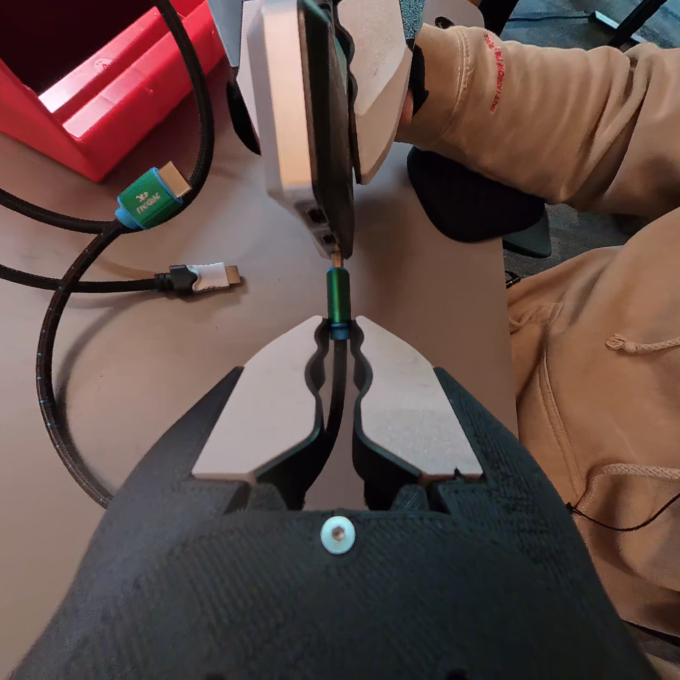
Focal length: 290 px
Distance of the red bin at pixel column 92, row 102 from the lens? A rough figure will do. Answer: 0.17 meters
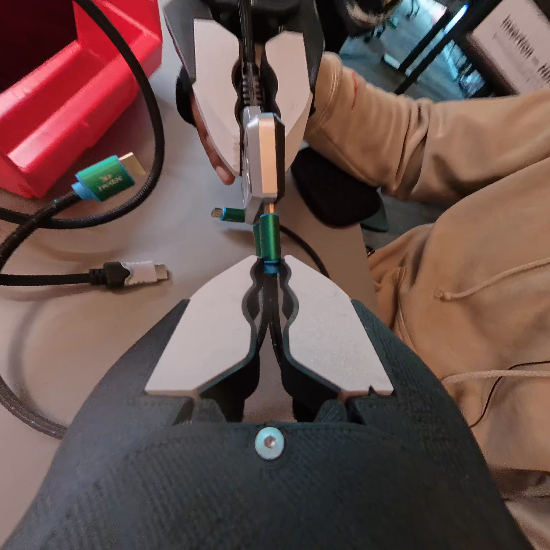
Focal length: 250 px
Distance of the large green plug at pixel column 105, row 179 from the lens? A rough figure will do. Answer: 0.14 meters
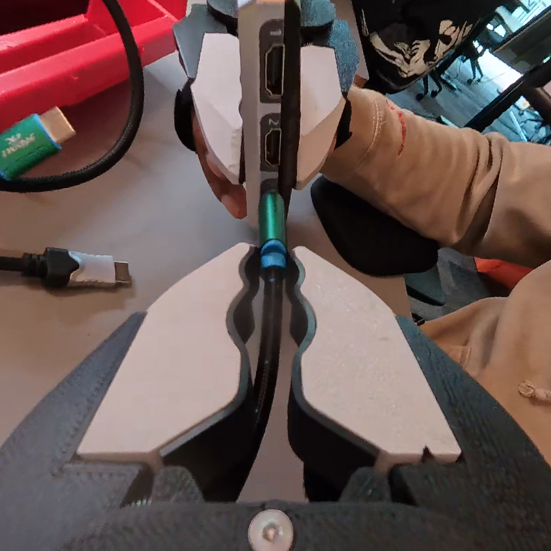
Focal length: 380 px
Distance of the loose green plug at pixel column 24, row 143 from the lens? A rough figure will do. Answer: 0.16 meters
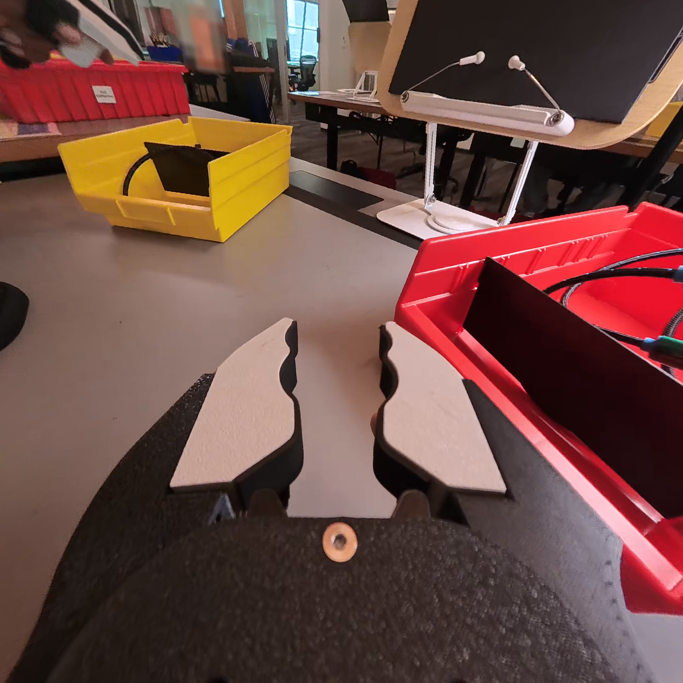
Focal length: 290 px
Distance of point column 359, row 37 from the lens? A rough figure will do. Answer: 1.68 meters
